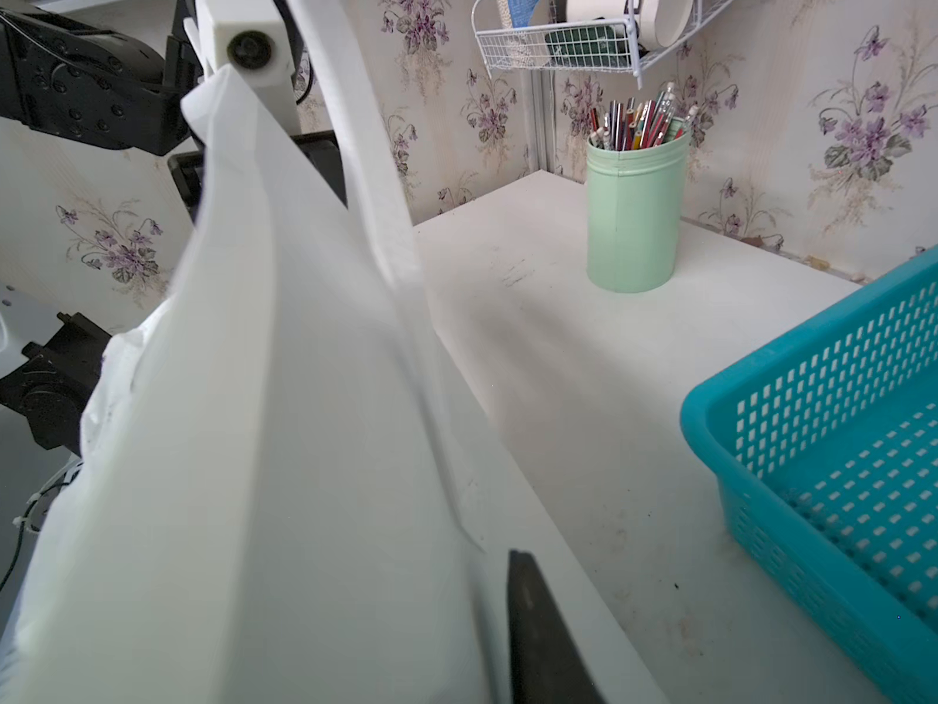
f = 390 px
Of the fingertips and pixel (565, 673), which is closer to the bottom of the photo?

pixel (565, 673)

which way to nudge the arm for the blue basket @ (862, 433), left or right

right

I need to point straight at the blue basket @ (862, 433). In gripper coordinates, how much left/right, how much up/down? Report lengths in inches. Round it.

12in right and 4in down

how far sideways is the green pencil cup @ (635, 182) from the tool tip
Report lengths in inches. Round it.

6in right

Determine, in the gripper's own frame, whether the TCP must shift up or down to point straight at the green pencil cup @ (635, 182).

up

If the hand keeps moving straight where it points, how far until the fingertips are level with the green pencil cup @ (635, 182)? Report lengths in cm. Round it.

37cm

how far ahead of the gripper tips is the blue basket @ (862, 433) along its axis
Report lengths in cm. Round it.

18cm

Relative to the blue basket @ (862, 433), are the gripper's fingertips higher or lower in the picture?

lower

